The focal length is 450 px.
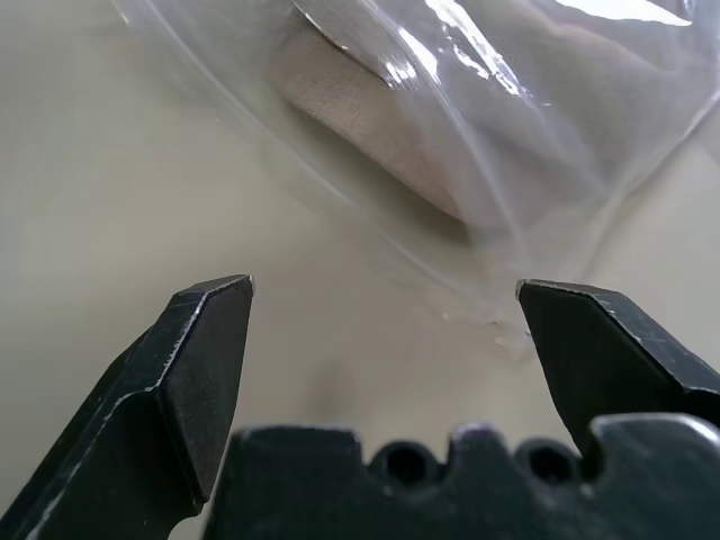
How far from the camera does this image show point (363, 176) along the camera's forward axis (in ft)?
0.538

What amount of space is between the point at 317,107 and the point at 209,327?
4.41 inches

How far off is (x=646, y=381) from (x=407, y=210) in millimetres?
108

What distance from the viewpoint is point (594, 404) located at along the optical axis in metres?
0.073

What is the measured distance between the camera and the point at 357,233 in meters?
0.158

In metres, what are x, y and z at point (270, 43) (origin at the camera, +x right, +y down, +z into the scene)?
(-0.032, -0.086, 0.168)

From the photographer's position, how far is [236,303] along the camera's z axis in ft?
0.299

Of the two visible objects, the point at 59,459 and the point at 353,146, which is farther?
the point at 353,146

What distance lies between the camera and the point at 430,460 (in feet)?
0.187

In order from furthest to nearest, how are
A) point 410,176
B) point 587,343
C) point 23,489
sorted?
point 410,176
point 587,343
point 23,489

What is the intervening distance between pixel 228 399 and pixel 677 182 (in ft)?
0.725

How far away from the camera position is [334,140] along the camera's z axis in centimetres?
16.6

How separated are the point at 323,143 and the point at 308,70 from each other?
0.027 meters

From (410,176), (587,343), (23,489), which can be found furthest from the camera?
(410,176)

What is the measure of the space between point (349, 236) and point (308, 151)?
0.037m

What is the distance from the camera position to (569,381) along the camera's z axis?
8.2cm

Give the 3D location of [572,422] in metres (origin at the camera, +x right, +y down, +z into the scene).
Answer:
(0.040, 0.029, 0.081)

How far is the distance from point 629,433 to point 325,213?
0.121 m

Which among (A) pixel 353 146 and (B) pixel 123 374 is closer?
(B) pixel 123 374

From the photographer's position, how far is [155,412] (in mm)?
58

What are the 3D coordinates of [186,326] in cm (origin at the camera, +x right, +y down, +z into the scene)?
(-2.6, 0.9, 6.8)

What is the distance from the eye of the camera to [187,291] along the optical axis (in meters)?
0.077

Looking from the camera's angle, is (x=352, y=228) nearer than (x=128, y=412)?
No
